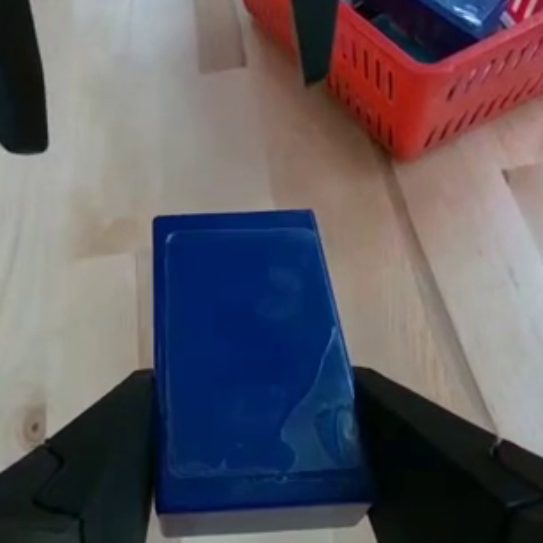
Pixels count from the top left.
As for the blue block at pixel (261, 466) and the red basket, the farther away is the red basket.
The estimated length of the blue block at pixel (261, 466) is 2.4 inches.
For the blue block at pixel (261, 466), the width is 1.3 inches.
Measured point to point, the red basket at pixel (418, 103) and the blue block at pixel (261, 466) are 6.0 inches apart.
